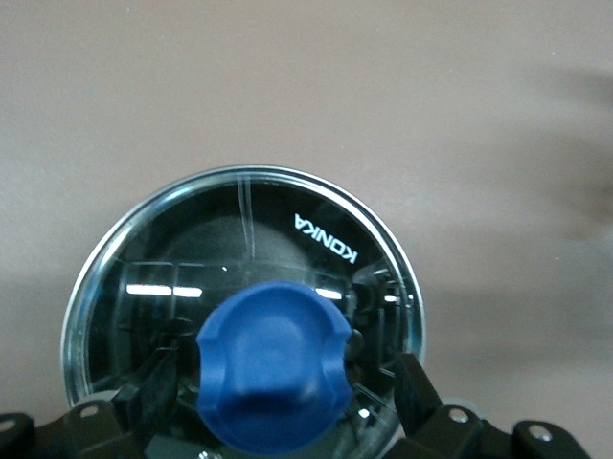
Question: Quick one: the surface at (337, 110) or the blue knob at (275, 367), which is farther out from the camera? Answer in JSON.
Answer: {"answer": "surface at (337, 110)"}

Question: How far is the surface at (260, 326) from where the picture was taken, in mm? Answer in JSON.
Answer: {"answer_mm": 132}

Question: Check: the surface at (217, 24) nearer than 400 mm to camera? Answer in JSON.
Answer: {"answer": true}

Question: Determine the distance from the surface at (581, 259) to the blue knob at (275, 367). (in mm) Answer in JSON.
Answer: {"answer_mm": 318}

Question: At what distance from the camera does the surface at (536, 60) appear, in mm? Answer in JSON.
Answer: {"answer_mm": 329}

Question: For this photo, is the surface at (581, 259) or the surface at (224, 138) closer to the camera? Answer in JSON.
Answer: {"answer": "surface at (224, 138)"}

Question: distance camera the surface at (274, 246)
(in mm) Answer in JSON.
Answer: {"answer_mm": 180}

